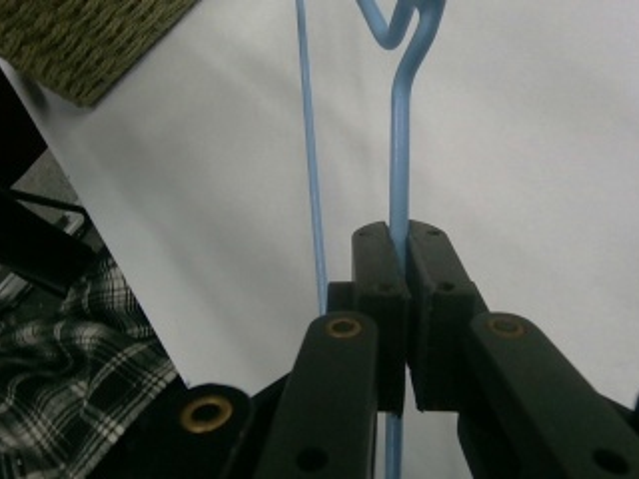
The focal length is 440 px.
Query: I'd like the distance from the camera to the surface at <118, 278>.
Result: Roughly 39.6 centimeters.
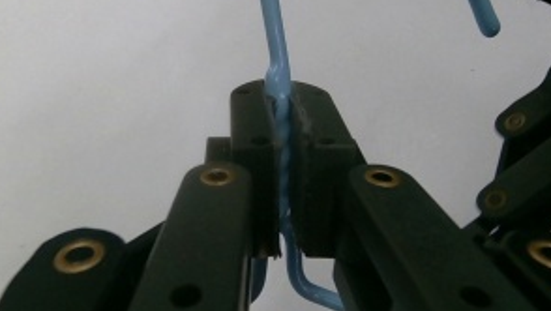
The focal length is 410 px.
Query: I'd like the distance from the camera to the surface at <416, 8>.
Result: Roughly 34.8 centimeters.
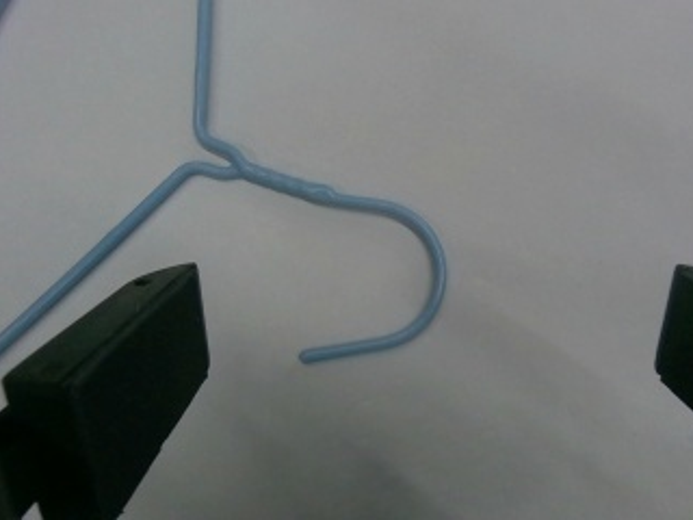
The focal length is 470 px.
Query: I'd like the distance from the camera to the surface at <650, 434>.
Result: Roughly 14.1 centimeters.
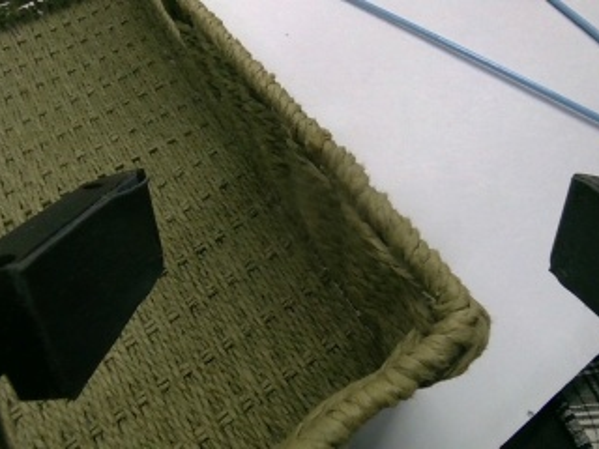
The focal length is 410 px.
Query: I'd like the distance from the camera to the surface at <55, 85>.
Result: Roughly 29.2 centimeters.
